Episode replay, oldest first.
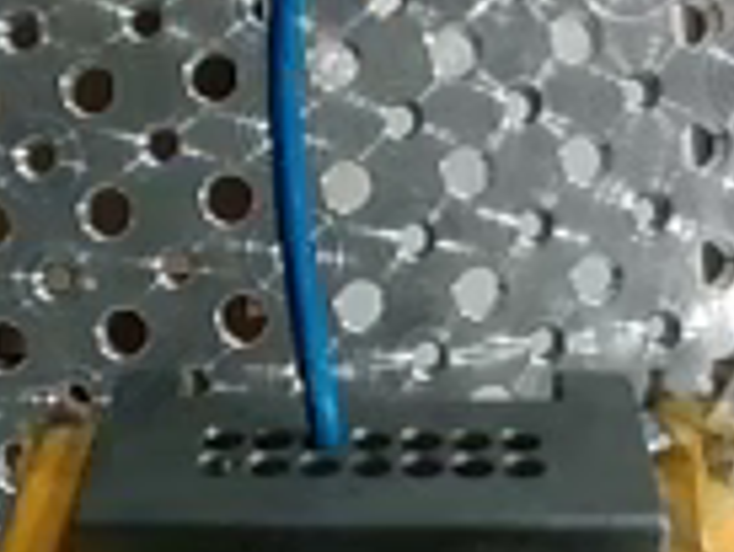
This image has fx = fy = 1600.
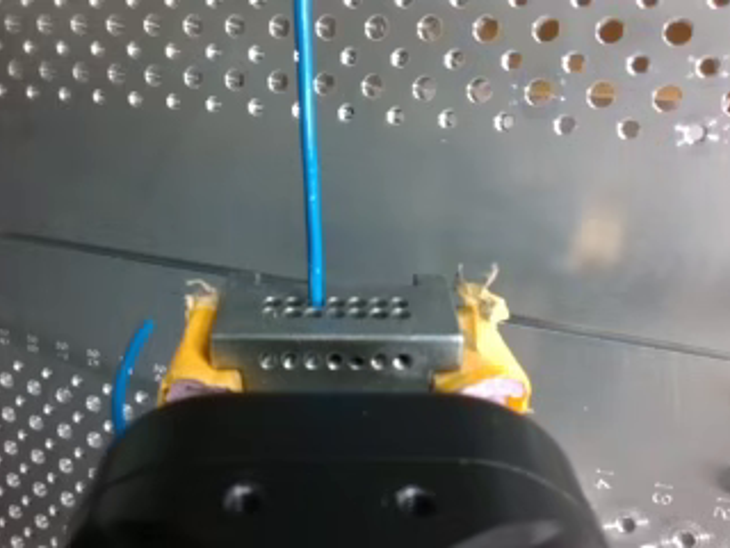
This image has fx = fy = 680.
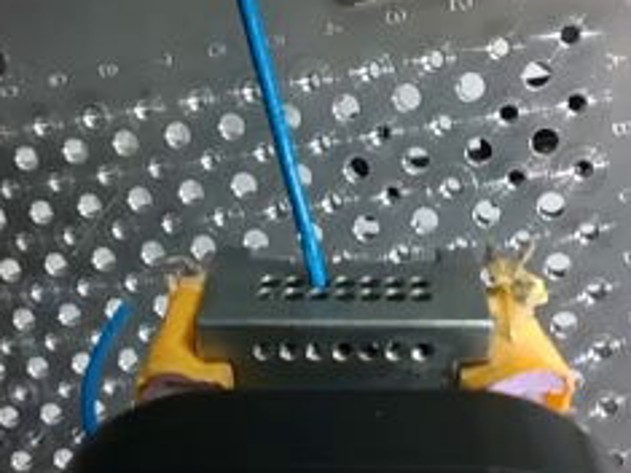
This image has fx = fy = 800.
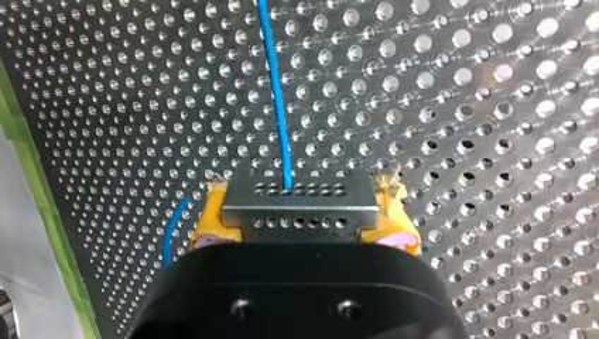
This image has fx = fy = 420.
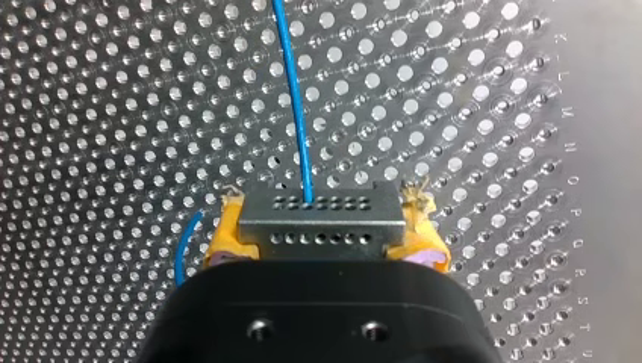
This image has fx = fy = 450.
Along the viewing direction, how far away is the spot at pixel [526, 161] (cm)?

Seen from the camera, the spot at pixel [526, 161] lies at a depth of 26.9 cm.

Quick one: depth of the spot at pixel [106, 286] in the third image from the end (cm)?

In camera coordinates, the spot at pixel [106, 286] in the third image from the end has a depth of 30.3 cm.

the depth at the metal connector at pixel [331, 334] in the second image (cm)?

From where the picture was taken, the metal connector at pixel [331, 334] in the second image is about 11.6 cm away.

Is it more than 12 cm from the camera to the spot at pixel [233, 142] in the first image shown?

Yes.

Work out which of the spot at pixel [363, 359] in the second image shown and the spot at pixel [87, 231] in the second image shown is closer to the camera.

Of the spot at pixel [363, 359] in the second image shown and the spot at pixel [87, 231] in the second image shown, the shallower in depth is the spot at pixel [363, 359] in the second image shown.

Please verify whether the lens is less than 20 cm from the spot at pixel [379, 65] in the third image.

No.

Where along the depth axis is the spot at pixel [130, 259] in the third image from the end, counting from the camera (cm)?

The z-distance from the camera to the spot at pixel [130, 259] in the third image from the end is 29.7 cm.

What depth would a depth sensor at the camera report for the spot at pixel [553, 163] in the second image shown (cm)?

Measured from the camera, the spot at pixel [553, 163] in the second image shown is 24.0 cm away.

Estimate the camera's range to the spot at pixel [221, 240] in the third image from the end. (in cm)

Relative to the camera, the spot at pixel [221, 240] in the third image from the end sits at a depth of 28.6 cm.

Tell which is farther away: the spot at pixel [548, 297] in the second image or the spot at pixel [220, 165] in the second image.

Comparing how far the spot at pixel [548, 297] in the second image and the spot at pixel [220, 165] in the second image are from the camera, the farther is the spot at pixel [220, 165] in the second image.

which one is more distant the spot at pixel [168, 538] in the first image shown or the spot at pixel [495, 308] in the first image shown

For the spot at pixel [168, 538] in the first image shown versus the spot at pixel [495, 308] in the first image shown, the deeper object is the spot at pixel [495, 308] in the first image shown.

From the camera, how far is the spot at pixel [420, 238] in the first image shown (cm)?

Seen from the camera, the spot at pixel [420, 238] in the first image shown lies at a depth of 26.9 cm.

